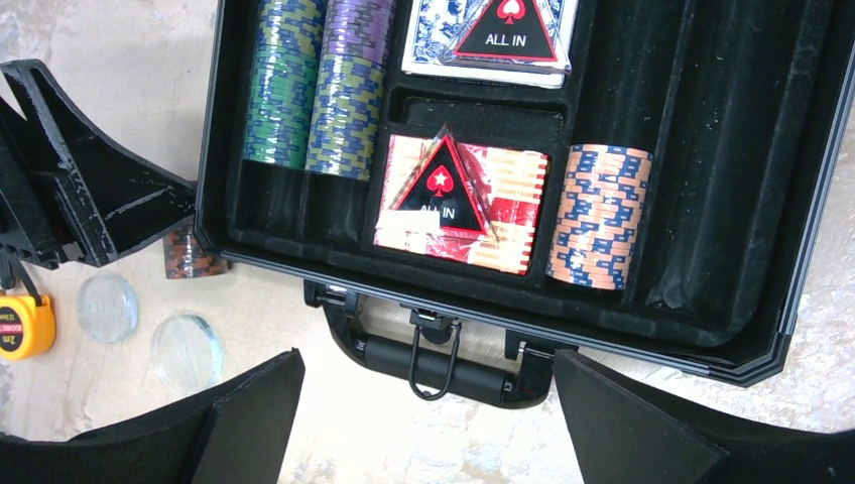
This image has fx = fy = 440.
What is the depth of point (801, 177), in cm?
18.8
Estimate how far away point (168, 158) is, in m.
0.340
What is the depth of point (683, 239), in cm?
23.0
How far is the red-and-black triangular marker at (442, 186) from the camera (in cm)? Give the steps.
Physical size ≈ 4.2 cm
Edges: (419, 171), (481, 212)
Size in pixels = sqrt((481 - 419)^2 + (212 - 171)^2) = 74 px
Depth = focal length * physical size / size in pixels = 440 * 4.2 / 74 = 25.0 cm
